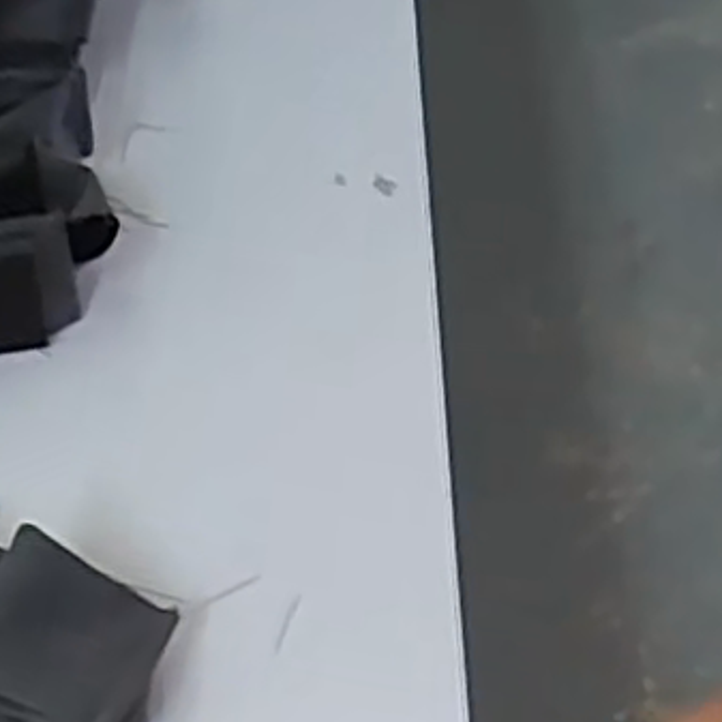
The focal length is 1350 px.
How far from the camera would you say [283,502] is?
1.359 feet

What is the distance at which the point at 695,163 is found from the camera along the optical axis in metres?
1.557

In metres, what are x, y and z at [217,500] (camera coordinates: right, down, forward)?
(-0.044, 0.043, 0.413)

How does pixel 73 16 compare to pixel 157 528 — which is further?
pixel 73 16

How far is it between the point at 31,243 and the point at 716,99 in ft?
4.425

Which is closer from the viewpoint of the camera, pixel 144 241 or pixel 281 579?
pixel 281 579

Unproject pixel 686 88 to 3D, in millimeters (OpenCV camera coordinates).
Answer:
(377, -320, 1643)

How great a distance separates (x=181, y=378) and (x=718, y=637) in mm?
936

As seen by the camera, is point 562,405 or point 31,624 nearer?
point 31,624

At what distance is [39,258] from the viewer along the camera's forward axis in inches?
16.99

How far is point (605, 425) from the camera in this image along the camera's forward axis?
1.431m

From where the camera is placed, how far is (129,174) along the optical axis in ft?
1.649

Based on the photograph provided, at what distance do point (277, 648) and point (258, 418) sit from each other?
8.1cm

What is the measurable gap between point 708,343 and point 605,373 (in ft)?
0.349

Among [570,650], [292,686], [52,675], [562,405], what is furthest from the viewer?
[562,405]

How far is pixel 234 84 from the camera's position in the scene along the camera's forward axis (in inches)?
20.88

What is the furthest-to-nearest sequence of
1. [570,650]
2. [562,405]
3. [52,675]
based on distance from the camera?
[562,405] → [570,650] → [52,675]

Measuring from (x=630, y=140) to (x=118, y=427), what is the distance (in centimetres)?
123.0

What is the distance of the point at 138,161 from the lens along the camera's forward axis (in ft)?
1.664

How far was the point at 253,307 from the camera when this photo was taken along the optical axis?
469mm

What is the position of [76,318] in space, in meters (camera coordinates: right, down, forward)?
(-0.097, -0.014, 0.453)

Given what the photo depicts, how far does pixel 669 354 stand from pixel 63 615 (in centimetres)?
115.3

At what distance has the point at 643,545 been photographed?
1312 mm
